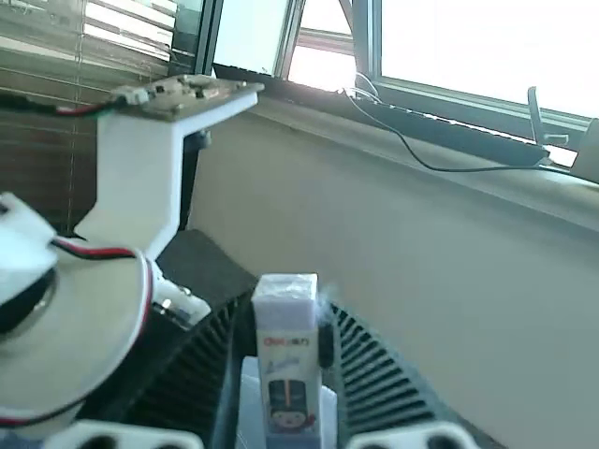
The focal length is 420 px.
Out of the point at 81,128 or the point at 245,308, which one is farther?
the point at 81,128

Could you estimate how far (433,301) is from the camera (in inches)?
18.57

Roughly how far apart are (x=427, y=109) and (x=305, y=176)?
0.388m

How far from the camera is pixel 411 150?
1.405ft

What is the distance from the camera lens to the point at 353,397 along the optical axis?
8.7 cm

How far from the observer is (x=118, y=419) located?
76 millimetres

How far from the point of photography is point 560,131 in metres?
0.688

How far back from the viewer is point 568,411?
15.69 inches

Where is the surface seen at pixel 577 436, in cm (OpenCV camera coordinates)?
(25.3, 20.0, 39.6)

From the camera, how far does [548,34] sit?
0.662m

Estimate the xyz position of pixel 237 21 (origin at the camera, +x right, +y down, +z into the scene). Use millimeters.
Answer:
(-115, -321, 667)

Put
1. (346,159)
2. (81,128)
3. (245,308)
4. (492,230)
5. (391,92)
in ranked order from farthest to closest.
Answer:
(391,92), (81,128), (346,159), (492,230), (245,308)

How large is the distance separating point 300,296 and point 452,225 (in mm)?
366

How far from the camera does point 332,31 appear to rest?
113.9cm

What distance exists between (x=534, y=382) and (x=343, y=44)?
956 mm

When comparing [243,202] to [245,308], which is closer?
[245,308]

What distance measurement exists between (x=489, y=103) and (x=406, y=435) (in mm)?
801
